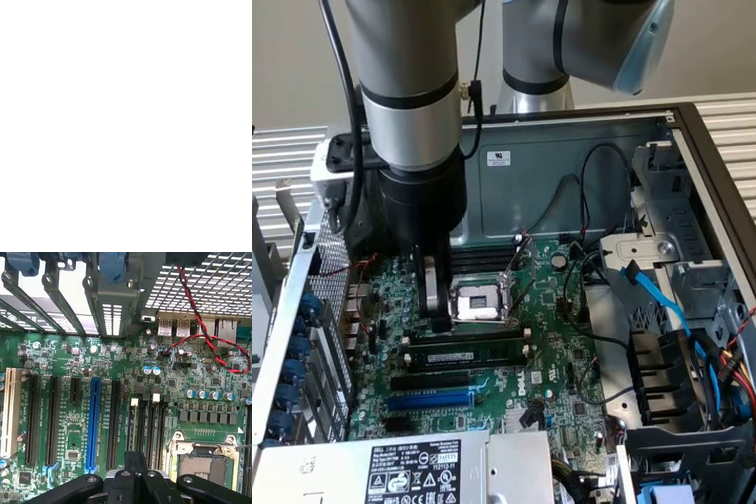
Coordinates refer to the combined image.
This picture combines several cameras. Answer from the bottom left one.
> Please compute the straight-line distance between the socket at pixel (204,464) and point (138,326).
0.159 m
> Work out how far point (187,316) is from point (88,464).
0.170 m
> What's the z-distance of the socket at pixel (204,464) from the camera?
0.217 m
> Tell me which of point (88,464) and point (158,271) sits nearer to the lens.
point (158,271)
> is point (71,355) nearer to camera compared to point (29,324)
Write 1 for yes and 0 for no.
0
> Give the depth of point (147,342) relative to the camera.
0.217 m
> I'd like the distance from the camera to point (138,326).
0.212 m
